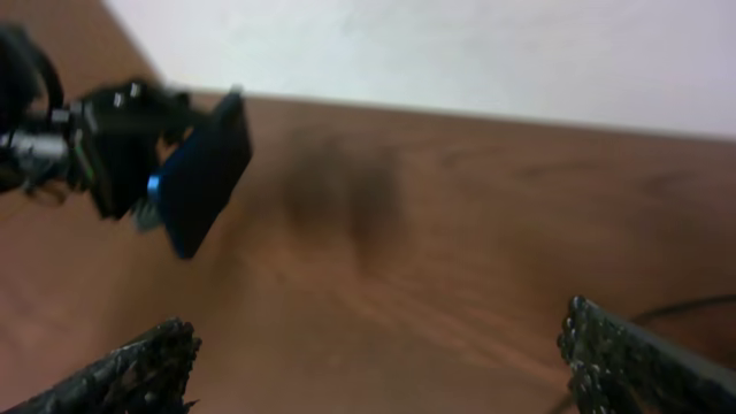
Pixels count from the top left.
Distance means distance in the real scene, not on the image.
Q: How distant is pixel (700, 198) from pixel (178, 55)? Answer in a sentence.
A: I get 95.1 cm.
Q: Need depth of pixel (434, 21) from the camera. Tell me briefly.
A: Roughly 48.8 cm.
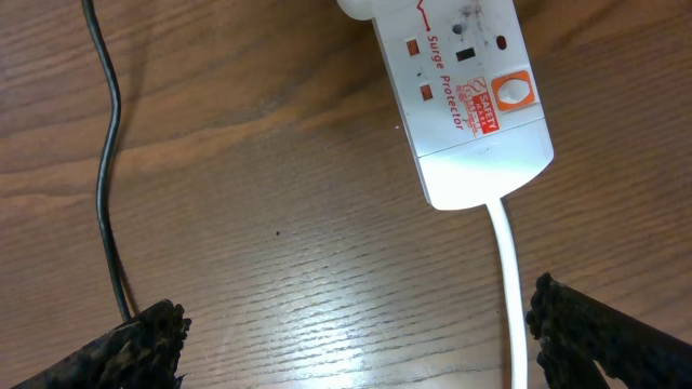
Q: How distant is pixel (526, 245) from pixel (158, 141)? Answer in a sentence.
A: I get 22.3 cm.
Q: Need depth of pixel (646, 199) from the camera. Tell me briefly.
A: Roughly 18.7 cm.
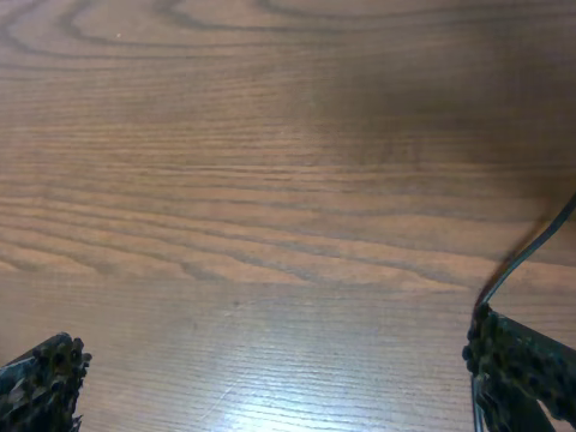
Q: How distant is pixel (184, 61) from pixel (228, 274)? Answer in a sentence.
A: I get 19.3 cm.
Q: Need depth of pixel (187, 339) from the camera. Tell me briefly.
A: Roughly 30.0 cm.
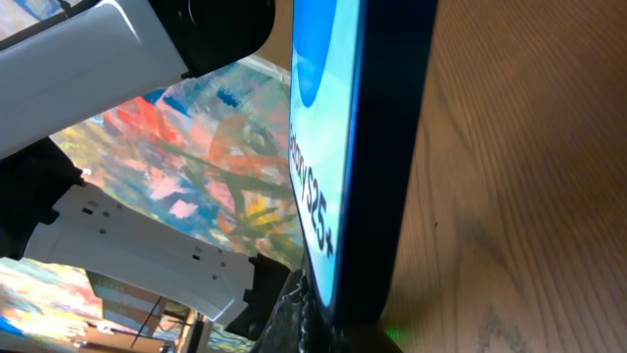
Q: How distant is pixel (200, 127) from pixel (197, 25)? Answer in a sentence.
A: I get 82.7 cm.
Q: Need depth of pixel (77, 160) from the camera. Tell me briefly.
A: Roughly 111.9 cm.
